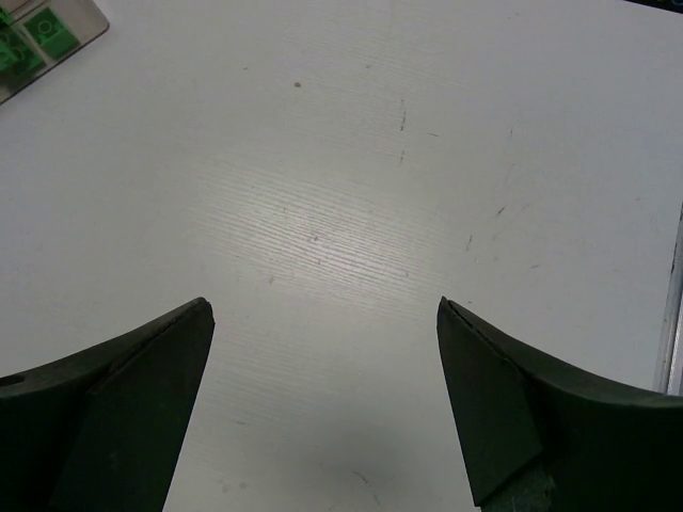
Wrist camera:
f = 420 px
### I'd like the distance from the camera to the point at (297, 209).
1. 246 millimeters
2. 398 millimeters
2

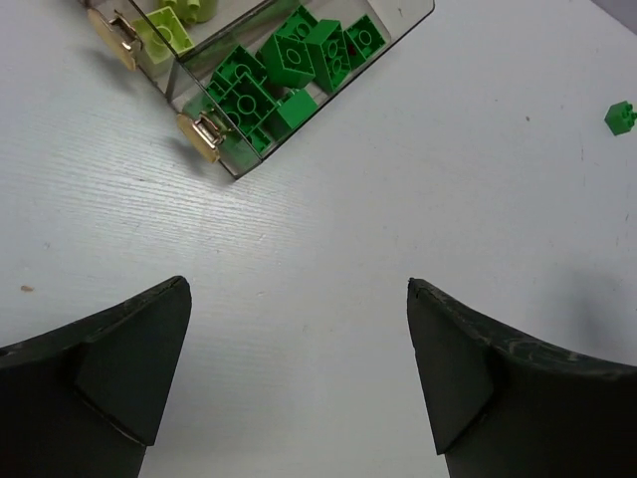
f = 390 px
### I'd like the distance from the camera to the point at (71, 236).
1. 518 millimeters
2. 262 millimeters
2

